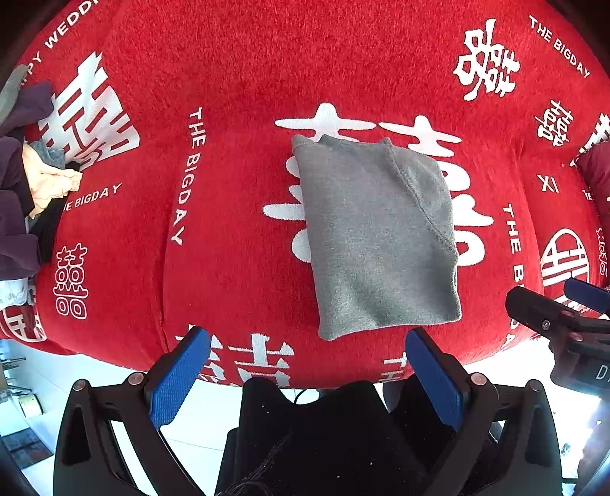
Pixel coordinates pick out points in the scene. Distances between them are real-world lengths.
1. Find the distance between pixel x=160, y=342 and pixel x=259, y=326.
7.6 inches
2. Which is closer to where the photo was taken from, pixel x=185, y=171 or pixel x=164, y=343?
pixel x=164, y=343
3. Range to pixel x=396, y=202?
11.0 inches
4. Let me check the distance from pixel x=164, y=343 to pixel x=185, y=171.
12.4 inches
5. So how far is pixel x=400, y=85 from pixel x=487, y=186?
9.8 inches
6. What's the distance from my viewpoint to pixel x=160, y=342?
13.1 inches
